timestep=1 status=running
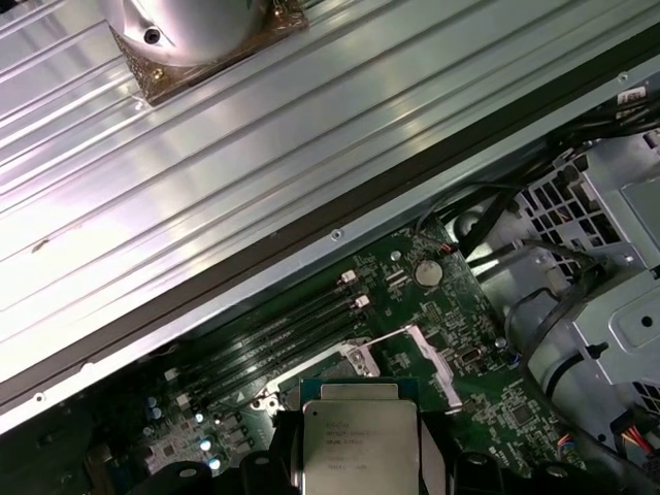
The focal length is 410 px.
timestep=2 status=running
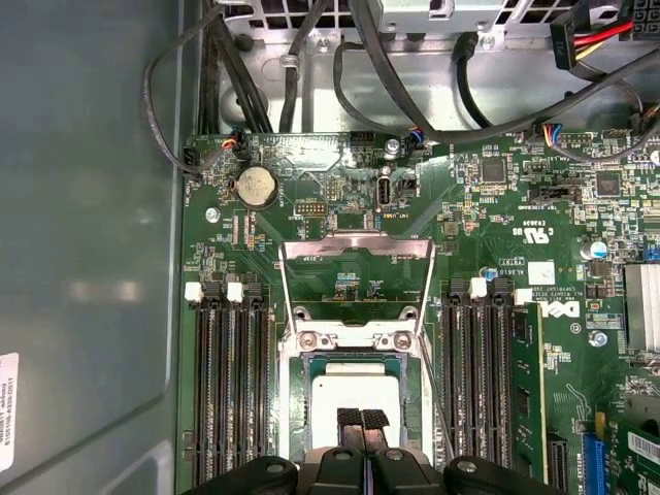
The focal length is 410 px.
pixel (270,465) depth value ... 10 cm
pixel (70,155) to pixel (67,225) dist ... 2 cm
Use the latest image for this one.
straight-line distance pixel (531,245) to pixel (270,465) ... 17 cm
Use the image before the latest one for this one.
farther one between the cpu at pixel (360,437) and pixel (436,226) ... pixel (436,226)
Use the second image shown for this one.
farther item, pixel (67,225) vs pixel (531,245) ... pixel (531,245)
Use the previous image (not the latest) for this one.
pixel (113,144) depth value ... 36 cm
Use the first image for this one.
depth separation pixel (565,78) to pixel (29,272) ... 18 cm
